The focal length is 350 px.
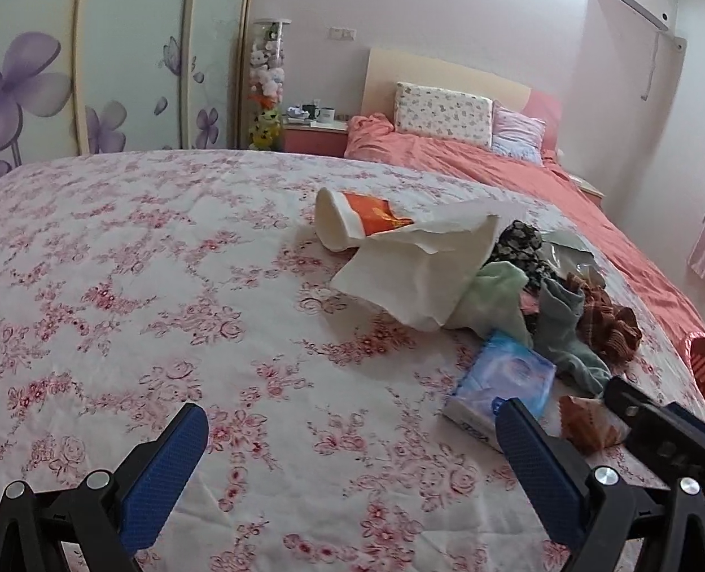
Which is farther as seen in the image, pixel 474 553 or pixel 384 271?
pixel 384 271

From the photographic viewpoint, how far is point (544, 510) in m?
0.066

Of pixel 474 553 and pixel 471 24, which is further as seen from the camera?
pixel 471 24

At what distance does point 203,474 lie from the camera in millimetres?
138

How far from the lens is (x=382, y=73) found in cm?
207.1

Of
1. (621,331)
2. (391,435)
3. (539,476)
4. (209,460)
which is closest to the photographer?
(539,476)

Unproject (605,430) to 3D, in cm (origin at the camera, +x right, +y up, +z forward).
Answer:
(15.3, -8.4, 15.5)

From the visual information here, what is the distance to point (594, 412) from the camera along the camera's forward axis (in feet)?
0.525

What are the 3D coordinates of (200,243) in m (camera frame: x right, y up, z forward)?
(-0.138, 0.040, 0.295)

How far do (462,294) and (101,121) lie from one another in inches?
52.13

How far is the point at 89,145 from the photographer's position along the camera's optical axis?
874mm

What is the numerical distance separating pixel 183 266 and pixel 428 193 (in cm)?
34.1

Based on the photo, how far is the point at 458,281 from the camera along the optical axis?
23.1 centimetres

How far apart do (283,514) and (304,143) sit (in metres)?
2.247

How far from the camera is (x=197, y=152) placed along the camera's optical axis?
0.523m

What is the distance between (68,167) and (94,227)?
0.343 meters

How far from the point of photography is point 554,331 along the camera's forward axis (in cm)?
22.6

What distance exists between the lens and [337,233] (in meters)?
0.289

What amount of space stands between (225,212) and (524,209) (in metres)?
0.435

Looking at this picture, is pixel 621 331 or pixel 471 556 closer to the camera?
pixel 471 556

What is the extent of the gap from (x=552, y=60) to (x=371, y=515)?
302.8 cm

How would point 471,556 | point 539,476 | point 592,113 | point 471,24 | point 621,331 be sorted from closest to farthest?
1. point 539,476
2. point 471,556
3. point 621,331
4. point 471,24
5. point 592,113

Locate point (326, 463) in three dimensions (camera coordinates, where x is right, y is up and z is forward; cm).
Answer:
(-1.3, -8.7, 15.5)
